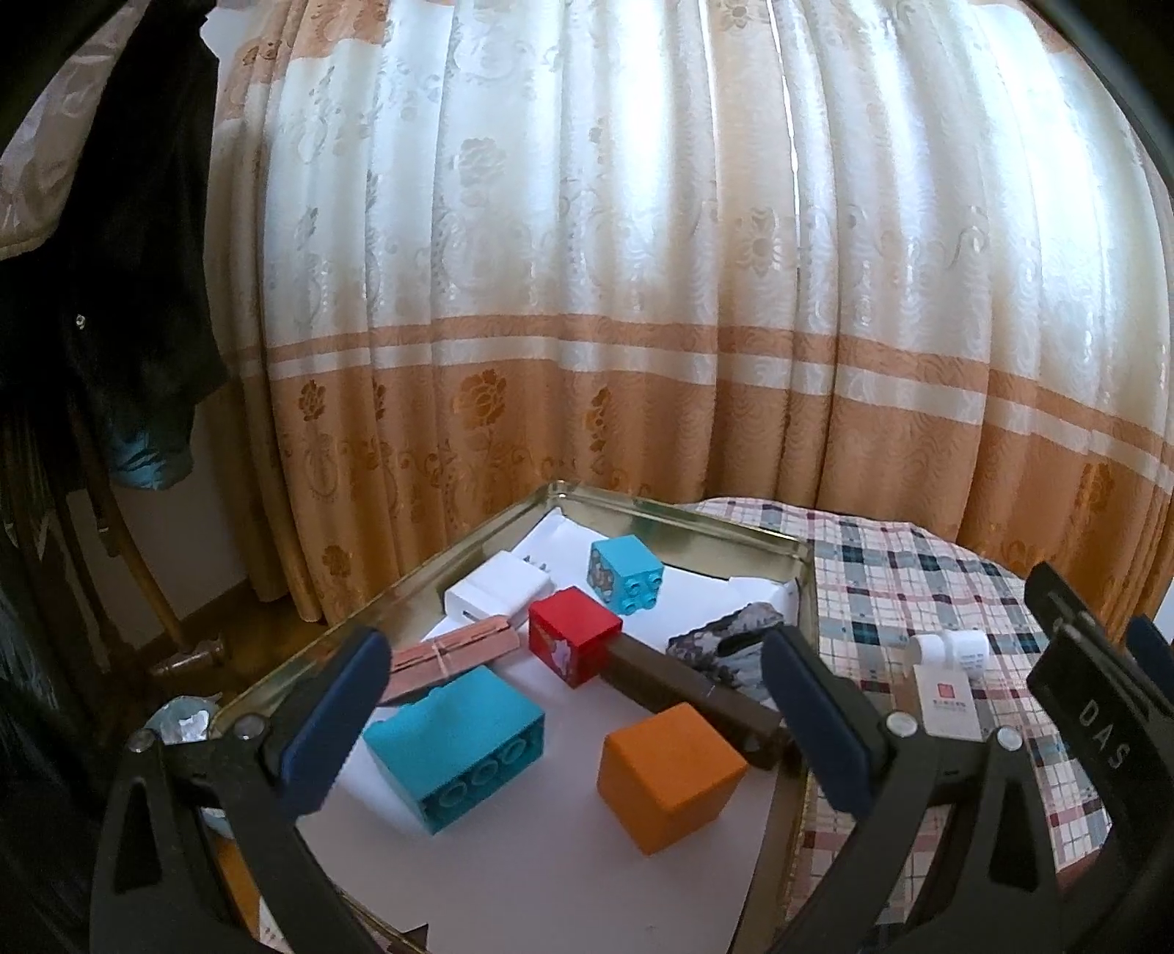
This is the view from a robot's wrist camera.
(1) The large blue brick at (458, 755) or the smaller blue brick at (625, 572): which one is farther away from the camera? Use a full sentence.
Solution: Between the smaller blue brick at (625, 572) and the large blue brick at (458, 755), the one that lies farther from the camera is the smaller blue brick.
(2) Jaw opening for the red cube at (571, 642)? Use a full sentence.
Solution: From the image, the width of the red cube at (571, 642) is estimated at 4.6 cm.
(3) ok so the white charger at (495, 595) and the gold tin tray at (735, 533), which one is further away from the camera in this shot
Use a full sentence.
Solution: Given the white charger at (495, 595) and the gold tin tray at (735, 533), the farther one from the lens is the gold tin tray.
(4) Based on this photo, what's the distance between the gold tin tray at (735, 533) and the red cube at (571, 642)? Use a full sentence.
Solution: A string stretched from the gold tin tray at (735, 533) to the red cube at (571, 642) would measure 15.2 cm.
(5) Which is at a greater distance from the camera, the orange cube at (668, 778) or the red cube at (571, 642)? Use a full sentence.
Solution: Of the orange cube at (668, 778) and the red cube at (571, 642), the more remote from the camera is the red cube.
